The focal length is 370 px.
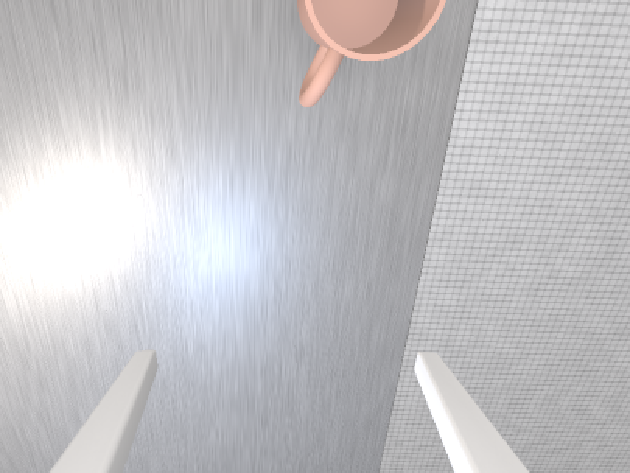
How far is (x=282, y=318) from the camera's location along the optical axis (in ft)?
1.202

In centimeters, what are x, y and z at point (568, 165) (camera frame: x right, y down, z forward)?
(73.1, -21.7, 114.4)

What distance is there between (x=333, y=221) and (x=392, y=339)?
0.473ft

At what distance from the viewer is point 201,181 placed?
29.0cm

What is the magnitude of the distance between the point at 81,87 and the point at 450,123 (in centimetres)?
27.6

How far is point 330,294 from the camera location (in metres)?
0.357

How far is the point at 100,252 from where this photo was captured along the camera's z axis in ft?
1.033

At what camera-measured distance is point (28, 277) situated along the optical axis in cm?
32.1

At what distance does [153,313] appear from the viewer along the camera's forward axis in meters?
0.352

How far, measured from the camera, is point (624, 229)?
1273 millimetres

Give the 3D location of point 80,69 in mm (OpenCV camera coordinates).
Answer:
(-169, -120, 239)

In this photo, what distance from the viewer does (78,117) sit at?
25.5cm

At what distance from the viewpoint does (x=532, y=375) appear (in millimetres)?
1572

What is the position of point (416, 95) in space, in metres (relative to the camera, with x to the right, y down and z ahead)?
(0.073, -0.105, 0.272)
